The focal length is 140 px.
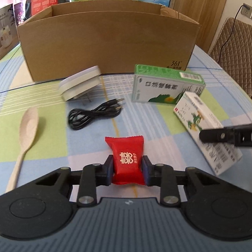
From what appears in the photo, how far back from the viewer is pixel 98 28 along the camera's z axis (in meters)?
0.189

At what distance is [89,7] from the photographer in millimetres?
291

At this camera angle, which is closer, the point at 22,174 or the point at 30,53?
the point at 22,174

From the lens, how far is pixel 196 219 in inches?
1.74

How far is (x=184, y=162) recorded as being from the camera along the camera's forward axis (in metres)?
0.178

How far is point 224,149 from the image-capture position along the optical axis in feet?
0.489

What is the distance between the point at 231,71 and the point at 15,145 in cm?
99.2

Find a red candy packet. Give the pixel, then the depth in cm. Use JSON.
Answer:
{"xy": [126, 157], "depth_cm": 14.4}

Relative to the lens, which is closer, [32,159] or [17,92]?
[32,159]

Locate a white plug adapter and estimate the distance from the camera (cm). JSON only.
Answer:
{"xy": [80, 83], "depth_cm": 18.7}

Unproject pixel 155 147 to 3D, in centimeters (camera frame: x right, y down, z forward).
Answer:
(3.9, 2.9, 18.9)

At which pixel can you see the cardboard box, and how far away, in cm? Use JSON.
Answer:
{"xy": [108, 40], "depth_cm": 21.2}

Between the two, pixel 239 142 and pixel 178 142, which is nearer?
pixel 239 142

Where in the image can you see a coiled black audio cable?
(93,114)

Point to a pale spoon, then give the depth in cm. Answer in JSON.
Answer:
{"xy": [25, 139], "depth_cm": 16.9}

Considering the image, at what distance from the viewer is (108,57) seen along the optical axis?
0.241 m

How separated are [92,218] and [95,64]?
0.839ft

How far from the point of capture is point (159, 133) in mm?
204

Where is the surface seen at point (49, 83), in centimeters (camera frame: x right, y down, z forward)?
(-15.4, -8.4, 25.2)

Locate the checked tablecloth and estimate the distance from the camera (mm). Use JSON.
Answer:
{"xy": [44, 123], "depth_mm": 196}

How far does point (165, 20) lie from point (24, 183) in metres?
0.321

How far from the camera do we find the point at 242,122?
23.4 centimetres

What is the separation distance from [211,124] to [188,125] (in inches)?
1.52
